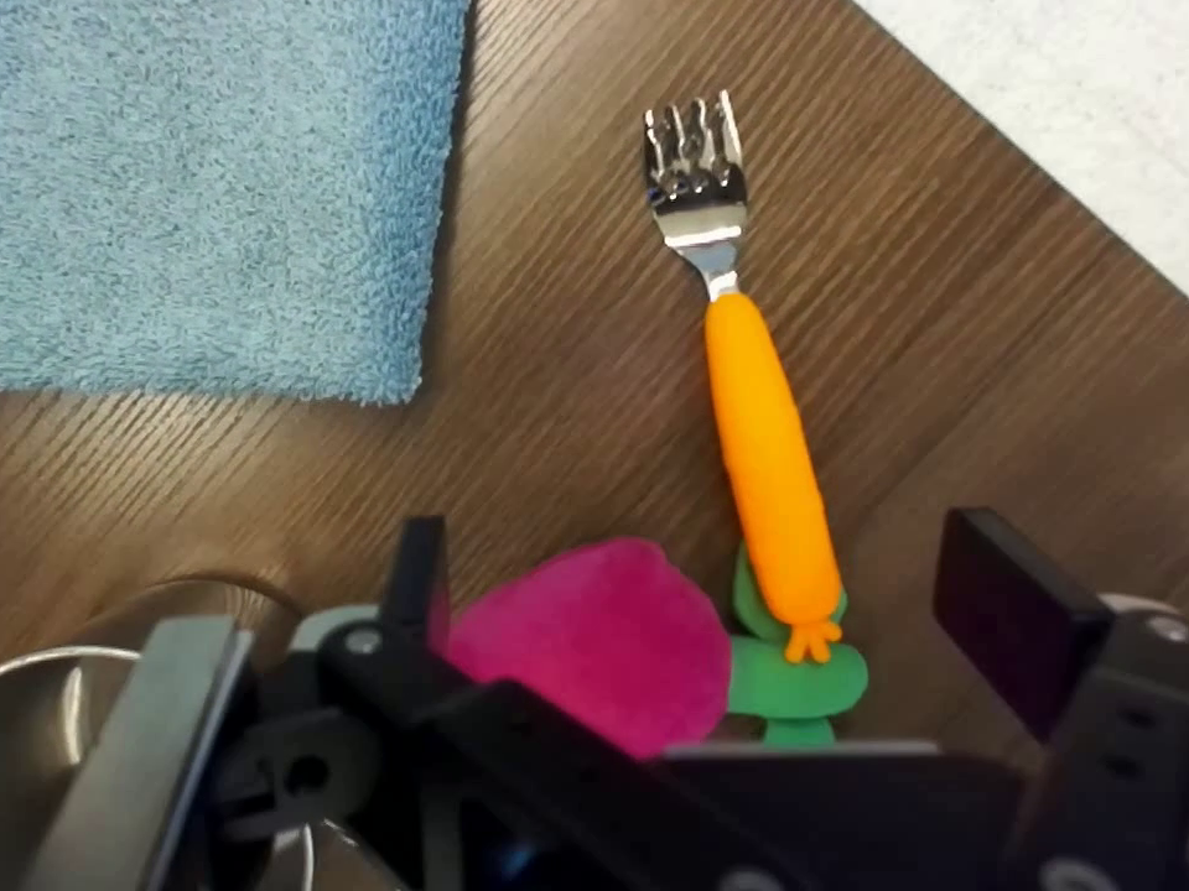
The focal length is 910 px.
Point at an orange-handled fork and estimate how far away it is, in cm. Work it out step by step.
Pixel: (692, 137)
Edges: (679, 106), (805, 656)
Apparent size = sqrt((805 - 679)^2 + (656 - 106)^2) = 564 px
True size: about 14.8 cm
Depth = focal length * true size / apparent size = 910 * 14.8 / 564 = 23.9 cm
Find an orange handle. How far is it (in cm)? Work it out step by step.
Pixel: (769, 472)
Edges: (726, 295), (819, 661)
Apparent size = sqrt((819 - 726)^2 + (661 - 295)^2) = 378 px
True size: about 9.7 cm
Depth = focal length * true size / apparent size = 910 * 9.7 / 378 = 23.4 cm
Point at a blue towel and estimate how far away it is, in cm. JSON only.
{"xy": [159, 171], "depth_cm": 23.1}
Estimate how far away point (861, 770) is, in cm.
9.0
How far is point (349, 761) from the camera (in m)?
0.11
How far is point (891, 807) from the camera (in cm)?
8.5
